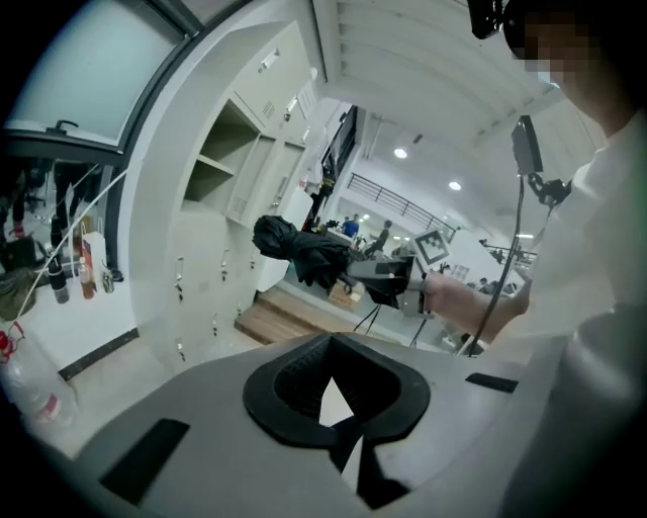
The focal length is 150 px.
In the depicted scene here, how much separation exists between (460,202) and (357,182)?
15.513ft

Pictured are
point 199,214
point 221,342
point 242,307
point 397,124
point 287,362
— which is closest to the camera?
point 287,362

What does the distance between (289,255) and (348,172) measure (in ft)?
21.355

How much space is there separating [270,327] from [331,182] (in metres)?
2.125

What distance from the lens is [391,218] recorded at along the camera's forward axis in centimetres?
640.6

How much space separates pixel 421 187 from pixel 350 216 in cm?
347.3

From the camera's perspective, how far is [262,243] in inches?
12.56

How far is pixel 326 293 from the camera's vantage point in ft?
6.574

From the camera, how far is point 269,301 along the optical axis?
4.803 feet

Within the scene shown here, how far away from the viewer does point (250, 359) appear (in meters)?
0.067

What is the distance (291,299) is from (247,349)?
2.342ft

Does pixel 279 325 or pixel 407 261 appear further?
pixel 279 325

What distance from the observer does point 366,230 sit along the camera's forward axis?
21.546ft

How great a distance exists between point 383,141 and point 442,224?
442.1 centimetres

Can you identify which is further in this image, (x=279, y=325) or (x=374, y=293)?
(x=279, y=325)

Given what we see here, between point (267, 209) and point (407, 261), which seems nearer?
point (407, 261)

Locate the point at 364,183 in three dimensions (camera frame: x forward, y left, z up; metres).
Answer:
(6.302, -1.686, 3.327)

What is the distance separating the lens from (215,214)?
0.587 meters

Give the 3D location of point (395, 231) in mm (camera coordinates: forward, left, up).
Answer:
(6524, -3136, 1231)

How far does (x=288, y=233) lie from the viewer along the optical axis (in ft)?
1.032

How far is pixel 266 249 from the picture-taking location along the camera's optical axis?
0.321 metres

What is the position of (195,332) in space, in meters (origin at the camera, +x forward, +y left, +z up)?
(0.673, 0.757, -0.429)

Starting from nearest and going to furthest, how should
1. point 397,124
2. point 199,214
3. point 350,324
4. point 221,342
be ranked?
1. point 199,214
2. point 221,342
3. point 350,324
4. point 397,124
